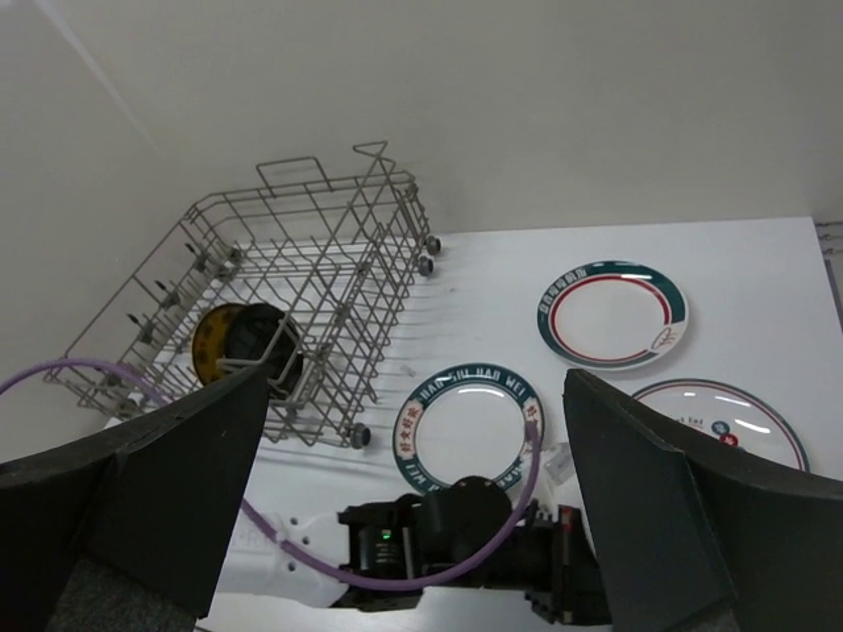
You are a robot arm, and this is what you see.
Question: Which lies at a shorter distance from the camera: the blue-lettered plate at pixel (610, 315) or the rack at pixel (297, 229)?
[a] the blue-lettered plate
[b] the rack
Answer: [a] the blue-lettered plate

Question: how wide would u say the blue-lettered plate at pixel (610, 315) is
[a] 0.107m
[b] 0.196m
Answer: [b] 0.196m

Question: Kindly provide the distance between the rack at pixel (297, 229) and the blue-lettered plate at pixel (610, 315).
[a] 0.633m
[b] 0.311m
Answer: [a] 0.633m

